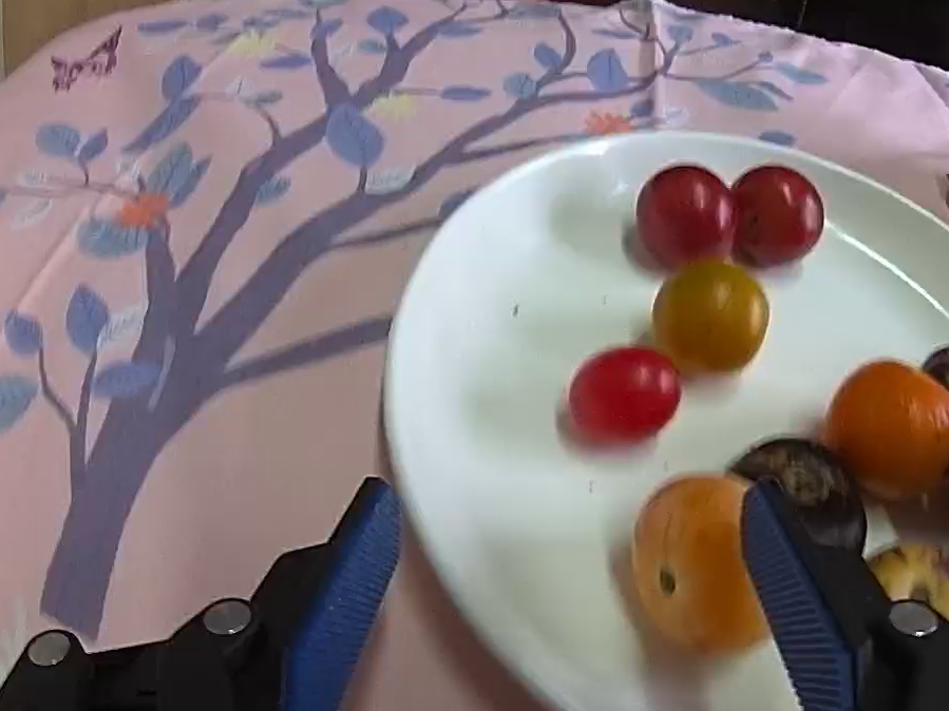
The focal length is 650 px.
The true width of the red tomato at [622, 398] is 3.2 cm.
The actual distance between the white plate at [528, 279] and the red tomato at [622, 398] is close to 6.8 cm.
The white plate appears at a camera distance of 22.7 cm.
